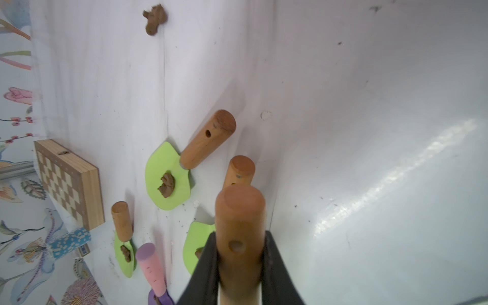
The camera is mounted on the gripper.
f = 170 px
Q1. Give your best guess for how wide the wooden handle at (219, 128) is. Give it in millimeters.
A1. 21 mm.

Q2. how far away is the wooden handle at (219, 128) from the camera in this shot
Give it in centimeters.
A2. 13.8 cm.

